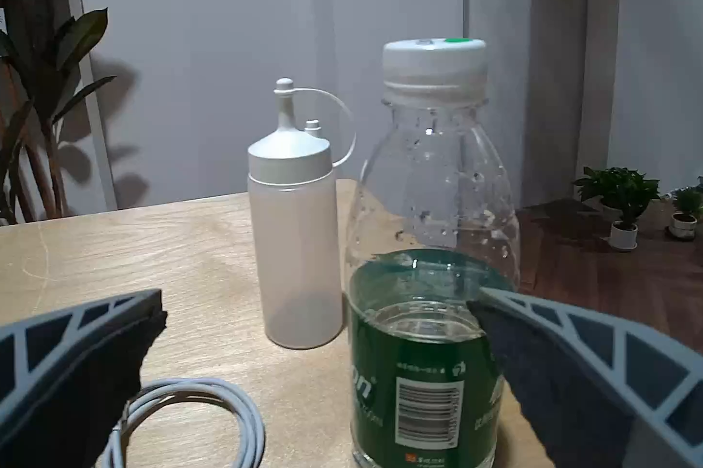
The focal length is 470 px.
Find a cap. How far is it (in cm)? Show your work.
Location: (429, 72)
Edge pixels: (383, 73), (486, 71)
Apparent span = sqrt((486 - 383)^2 + (73 - 71)^2) = 103 px
Real span: about 3.1 cm
Depth = focal length * real span / apparent span = 470 * 3.1 / 103 = 14.1 cm
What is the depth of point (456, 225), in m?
0.143
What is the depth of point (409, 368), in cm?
14.9
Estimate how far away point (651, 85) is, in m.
2.063
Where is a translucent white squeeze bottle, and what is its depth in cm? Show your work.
Location: (292, 172)
Edge pixels: (250, 211), (336, 215)
Apparent span = sqrt((336 - 250)^2 + (215 - 211)^2) = 86 px
Real span: about 4.9 cm
Depth = focal length * real span / apparent span = 470 * 4.9 / 86 = 26.8 cm
